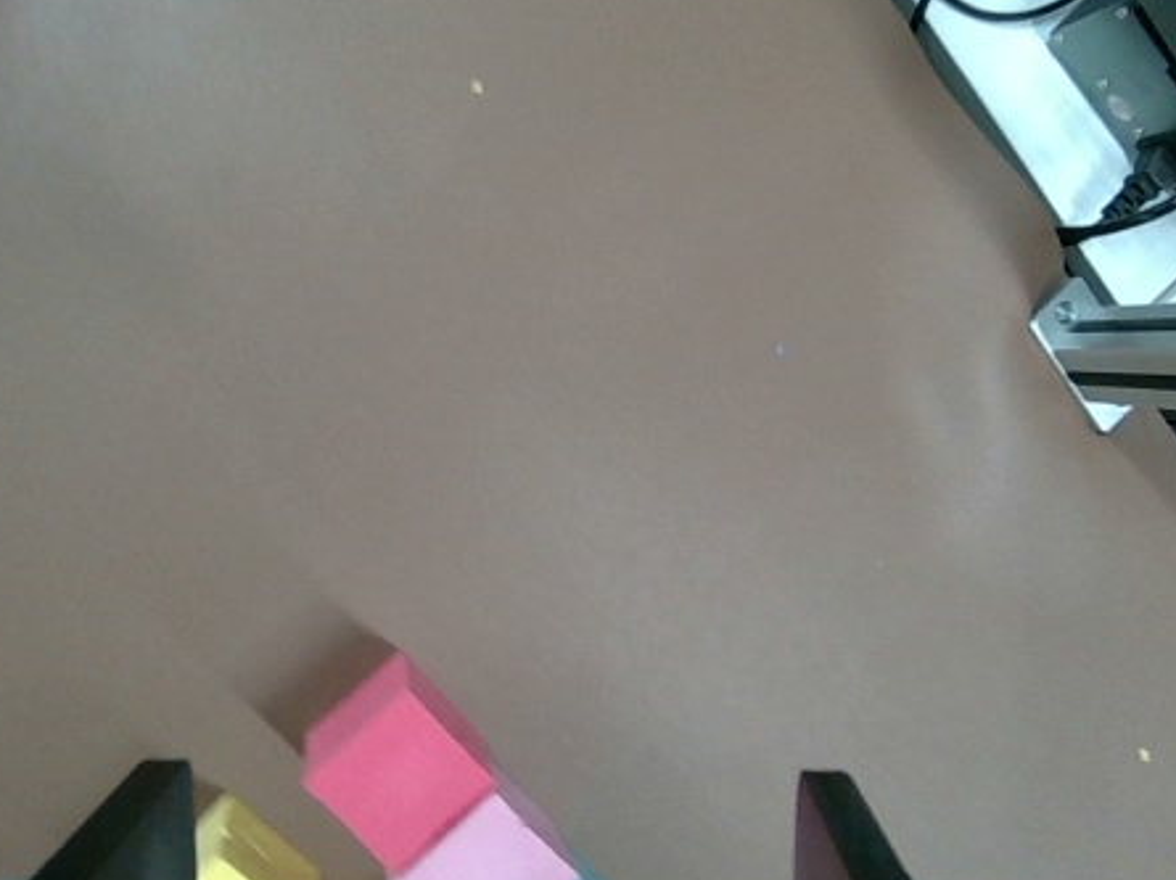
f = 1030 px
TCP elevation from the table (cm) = 33.2
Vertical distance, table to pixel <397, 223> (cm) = 0.0
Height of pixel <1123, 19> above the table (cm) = 4.5
